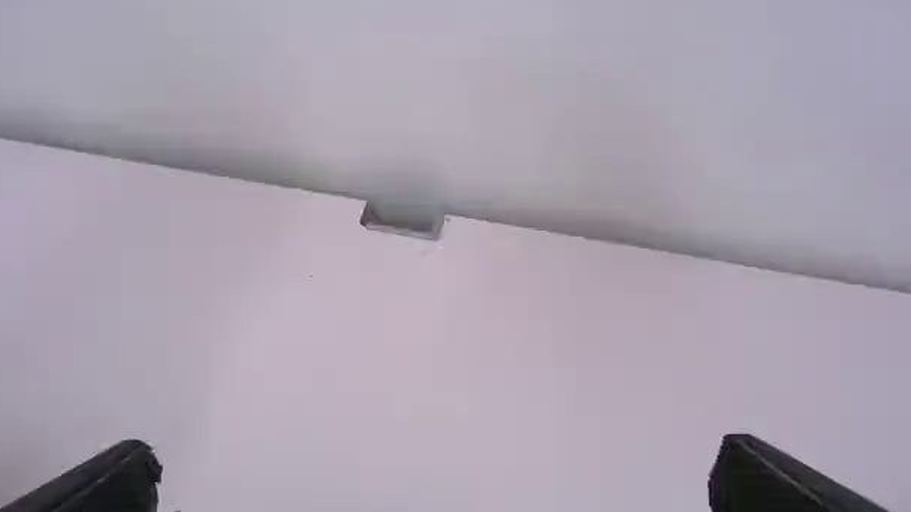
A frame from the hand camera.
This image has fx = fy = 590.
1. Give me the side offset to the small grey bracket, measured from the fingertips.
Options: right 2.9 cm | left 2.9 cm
left 2.9 cm
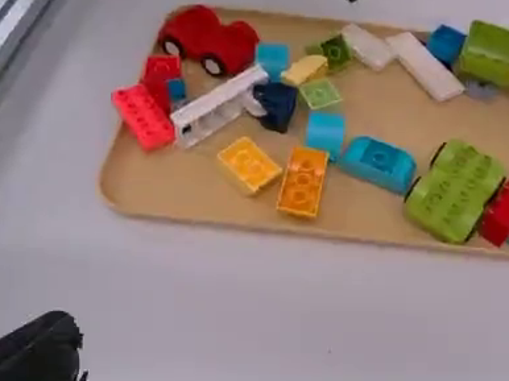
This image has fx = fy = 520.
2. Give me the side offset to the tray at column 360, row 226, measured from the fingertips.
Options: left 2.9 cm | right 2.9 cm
right 2.9 cm
